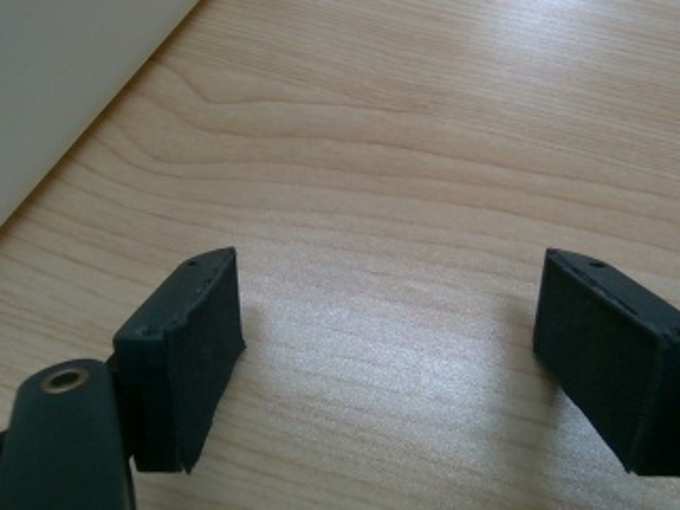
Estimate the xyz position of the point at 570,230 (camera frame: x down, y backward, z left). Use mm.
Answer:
(-6, -118, -60)

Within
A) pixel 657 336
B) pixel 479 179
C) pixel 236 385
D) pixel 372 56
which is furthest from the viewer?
pixel 372 56

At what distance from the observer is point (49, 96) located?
12.0 cm

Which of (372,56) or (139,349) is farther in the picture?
(372,56)

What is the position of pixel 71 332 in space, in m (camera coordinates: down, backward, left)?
(0.018, -0.108, 0.062)

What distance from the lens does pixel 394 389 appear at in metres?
0.101

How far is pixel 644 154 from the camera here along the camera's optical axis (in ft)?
0.423

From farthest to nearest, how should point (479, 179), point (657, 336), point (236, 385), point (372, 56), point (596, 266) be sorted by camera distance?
point (372, 56) > point (479, 179) > point (236, 385) > point (596, 266) > point (657, 336)

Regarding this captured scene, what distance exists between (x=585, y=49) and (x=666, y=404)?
0.128m

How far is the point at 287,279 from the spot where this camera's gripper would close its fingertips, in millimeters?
23

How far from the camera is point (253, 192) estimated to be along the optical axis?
0.410 ft

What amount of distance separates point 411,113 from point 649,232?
7.2 centimetres

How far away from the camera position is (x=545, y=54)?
14.8 cm

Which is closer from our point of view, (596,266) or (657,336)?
(657,336)

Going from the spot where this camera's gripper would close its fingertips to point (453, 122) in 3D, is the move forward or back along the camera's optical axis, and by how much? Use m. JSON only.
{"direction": "forward", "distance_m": 0.023}

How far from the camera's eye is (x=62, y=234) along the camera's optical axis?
12.0 centimetres

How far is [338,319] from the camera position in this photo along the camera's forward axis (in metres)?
0.108

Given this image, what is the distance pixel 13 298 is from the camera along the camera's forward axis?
11.2 cm

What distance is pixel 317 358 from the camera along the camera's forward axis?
104 mm

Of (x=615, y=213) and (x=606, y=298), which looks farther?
(x=615, y=213)

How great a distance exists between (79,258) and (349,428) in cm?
7.9

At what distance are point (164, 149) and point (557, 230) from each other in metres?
0.110

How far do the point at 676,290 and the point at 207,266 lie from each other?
109 mm

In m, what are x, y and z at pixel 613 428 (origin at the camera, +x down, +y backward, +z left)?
(0.026, -0.069, -0.041)

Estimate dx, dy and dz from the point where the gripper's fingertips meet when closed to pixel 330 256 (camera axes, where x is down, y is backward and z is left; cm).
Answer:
(-0.6, -0.4, 1.3)

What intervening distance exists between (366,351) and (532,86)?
0.324 feet

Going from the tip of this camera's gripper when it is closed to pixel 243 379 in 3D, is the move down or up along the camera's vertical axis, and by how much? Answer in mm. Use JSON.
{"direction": "down", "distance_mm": 21}
